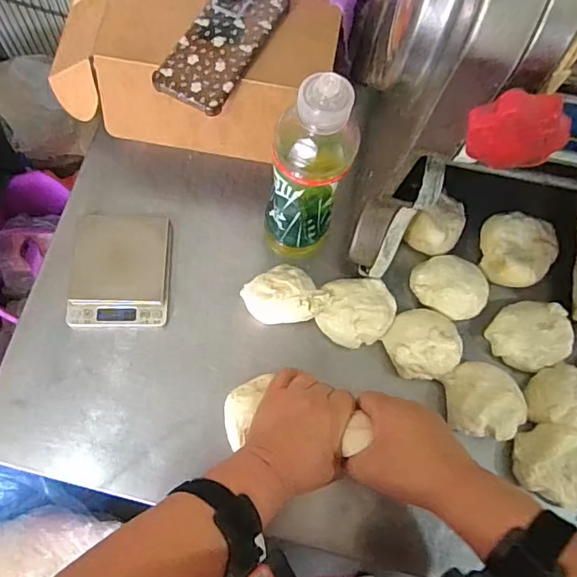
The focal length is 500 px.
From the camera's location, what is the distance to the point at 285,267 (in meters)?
0.528

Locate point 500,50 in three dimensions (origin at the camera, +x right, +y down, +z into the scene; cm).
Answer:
(9.9, -11.3, 25.0)

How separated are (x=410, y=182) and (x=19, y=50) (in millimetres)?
1087

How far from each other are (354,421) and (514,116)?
0.924ft

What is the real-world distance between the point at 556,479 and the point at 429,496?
18.3cm

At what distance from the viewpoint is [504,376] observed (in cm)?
51.1

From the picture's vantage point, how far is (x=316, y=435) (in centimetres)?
41.9

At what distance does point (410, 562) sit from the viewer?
485mm

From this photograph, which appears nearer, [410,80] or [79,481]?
[410,80]

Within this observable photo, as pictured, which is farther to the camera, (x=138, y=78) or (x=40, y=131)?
(x=40, y=131)

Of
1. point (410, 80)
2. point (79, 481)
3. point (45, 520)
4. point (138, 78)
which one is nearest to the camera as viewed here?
point (410, 80)

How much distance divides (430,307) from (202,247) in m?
0.255

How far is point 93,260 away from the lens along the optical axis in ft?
1.703

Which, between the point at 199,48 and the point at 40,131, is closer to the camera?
the point at 199,48

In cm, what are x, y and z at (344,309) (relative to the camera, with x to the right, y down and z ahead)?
(5.5, 2.2, 51.2)

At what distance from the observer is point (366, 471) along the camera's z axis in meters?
0.400

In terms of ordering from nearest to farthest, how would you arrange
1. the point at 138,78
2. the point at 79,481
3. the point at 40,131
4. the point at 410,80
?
1. the point at 410,80
2. the point at 79,481
3. the point at 138,78
4. the point at 40,131

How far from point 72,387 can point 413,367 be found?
13.67 inches

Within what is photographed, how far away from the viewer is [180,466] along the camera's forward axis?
47.9 cm

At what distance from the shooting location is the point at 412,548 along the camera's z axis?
0.489m

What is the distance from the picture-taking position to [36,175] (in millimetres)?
768

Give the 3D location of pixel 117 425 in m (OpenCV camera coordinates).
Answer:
(-0.172, 0.137, 0.483)

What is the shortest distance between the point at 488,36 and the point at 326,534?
55.0 centimetres
